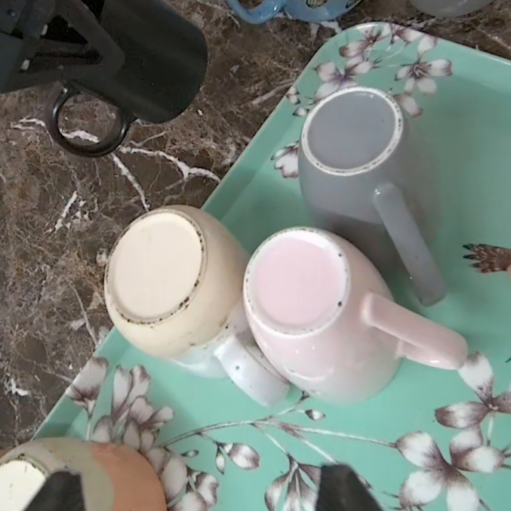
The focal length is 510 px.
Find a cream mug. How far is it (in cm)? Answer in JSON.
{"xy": [178, 261], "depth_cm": 29.0}
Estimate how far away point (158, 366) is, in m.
0.374
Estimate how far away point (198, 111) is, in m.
0.464
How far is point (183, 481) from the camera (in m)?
0.333
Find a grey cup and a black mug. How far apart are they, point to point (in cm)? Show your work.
Grey cup: pixel (369, 189), depth ≈ 26.0 cm
Black mug: pixel (148, 85), depth ≈ 34.2 cm
Offset in the image plane ≈ 13.9 cm
Depth offset = 34.2 - 26.0 = 8.2 cm
Total distance = √(offset in the image plane² + depth offset²) = √(13.9² + 8.2²) = 16.1 cm
